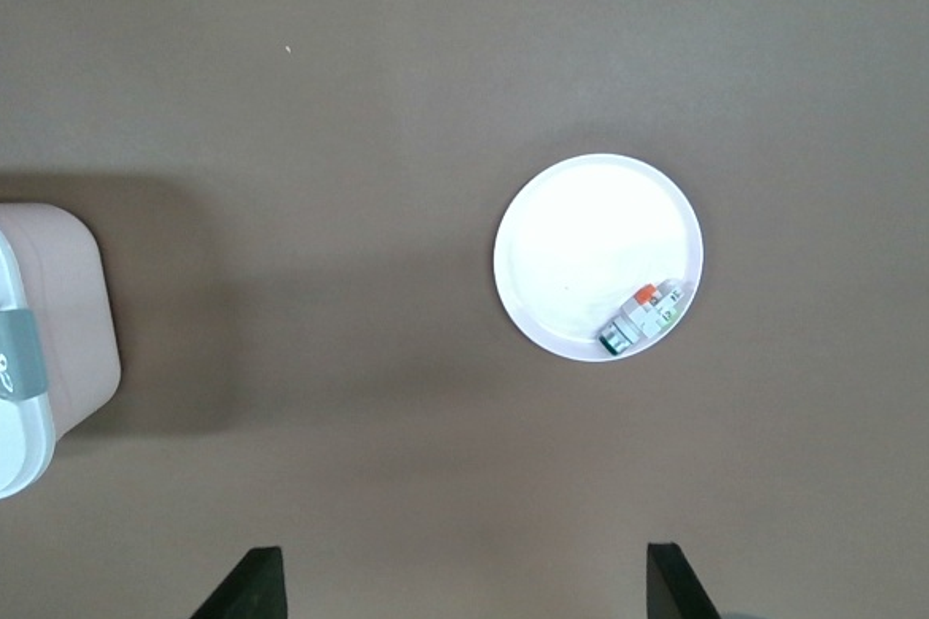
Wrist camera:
Q1. Calculate the end-effector-frame translation, excluding approach, that aligns the gripper with the box seen at (35, 362).
Options: right: 12.7 inches; up: 0.3 inches | left: 12.7 inches; up: 0.3 inches
A1. left: 12.7 inches; up: 0.3 inches

Q2. Could you estimate how far the box seen at (35, 362) is from the camera?
Options: 47.1 inches | 28.4 inches | 17.1 inches
A2. 17.1 inches

